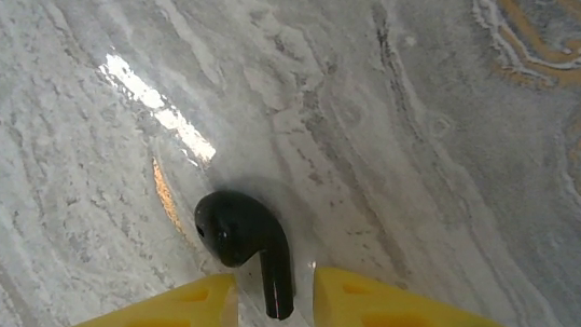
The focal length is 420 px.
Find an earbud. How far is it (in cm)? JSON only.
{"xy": [236, 227], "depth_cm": 8.3}
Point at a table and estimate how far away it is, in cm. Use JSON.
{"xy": [409, 86], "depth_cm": 7.8}
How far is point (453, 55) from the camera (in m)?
0.075
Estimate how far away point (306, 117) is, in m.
0.084
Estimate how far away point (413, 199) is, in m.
0.084
